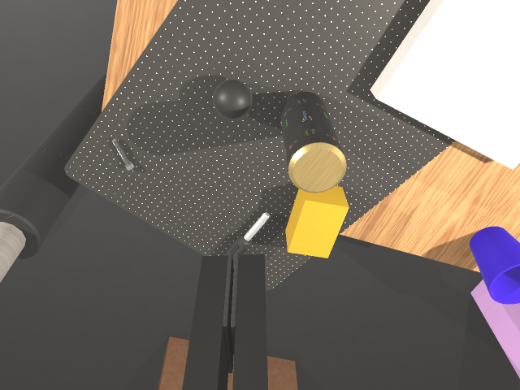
how far do the fingers have to go forward to get to the box at 461,75
Options: 0.693 m | 1.482 m | 0.324 m | 3.172 m
0.324 m
How far sideways must you move the gripper to be aligned with the can at 311,144?
Options: 0.056 m right | 0.056 m left
0.056 m right
Which way is the bolt at 123,155, left or right of the gripper jaws?
Options: left | right
left
how far ahead along the gripper direction is the ball at 232,99
Options: 0.986 m | 0.174 m | 0.553 m | 0.310 m
0.310 m
How far forward along the approach axis does the bolt at 123,155 sit relative to the gripper's fingertips?
Options: 0.344 m | 0.562 m
0.344 m
